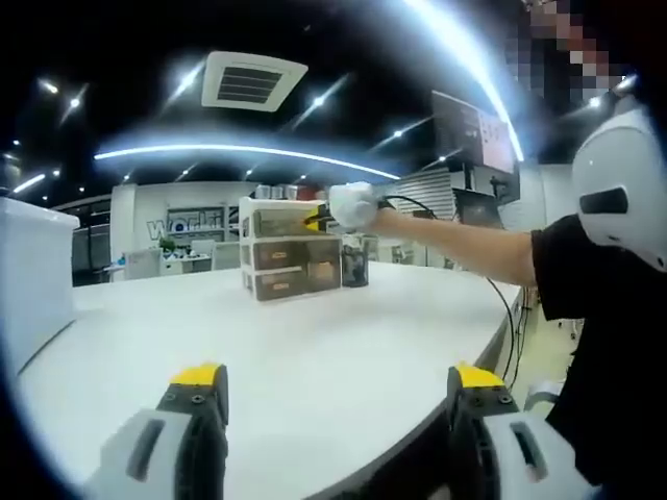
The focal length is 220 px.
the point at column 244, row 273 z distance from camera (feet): 2
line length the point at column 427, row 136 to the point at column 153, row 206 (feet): 19
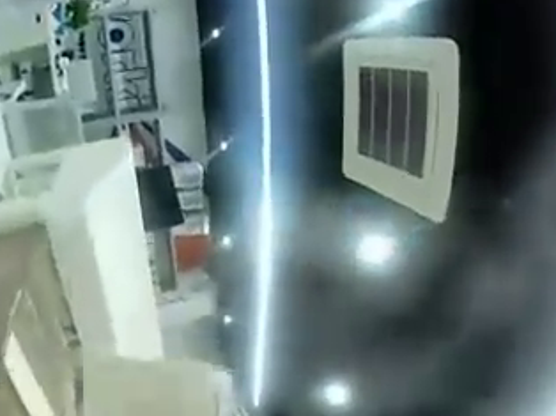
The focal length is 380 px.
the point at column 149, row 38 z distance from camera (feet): 14
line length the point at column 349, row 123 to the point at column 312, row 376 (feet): 8
